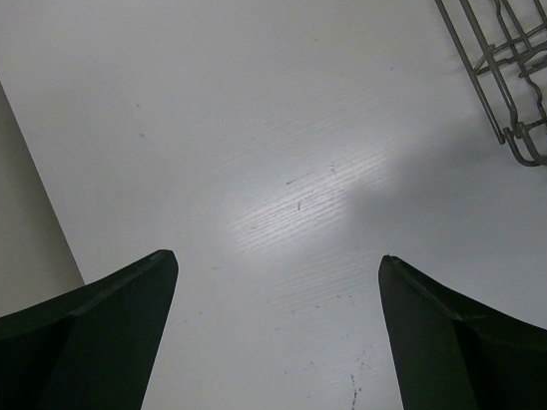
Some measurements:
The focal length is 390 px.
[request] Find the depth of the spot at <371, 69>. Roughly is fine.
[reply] around 36 centimeters
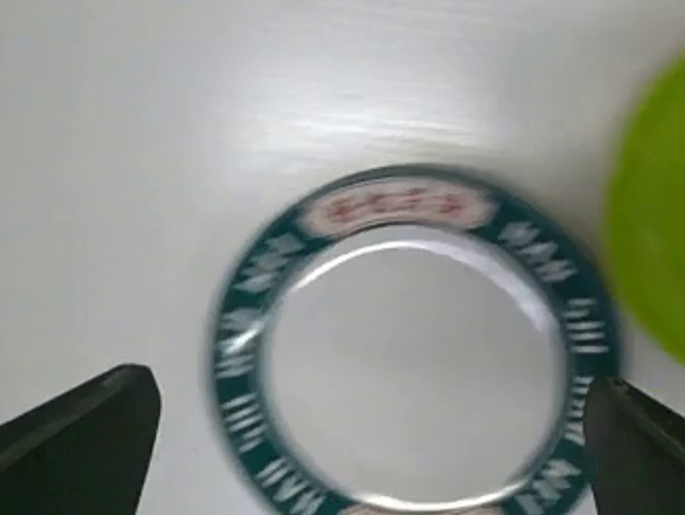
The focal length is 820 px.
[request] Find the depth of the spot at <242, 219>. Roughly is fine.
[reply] around 38 centimeters
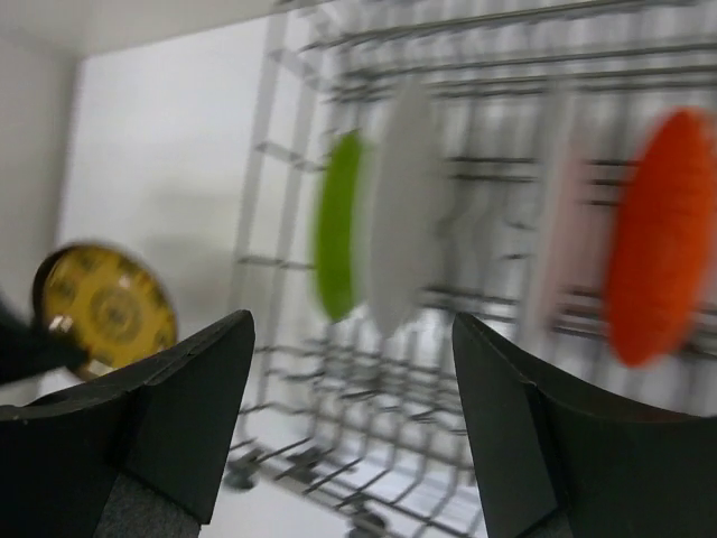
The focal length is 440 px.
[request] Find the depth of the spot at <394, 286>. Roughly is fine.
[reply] around 27 centimeters
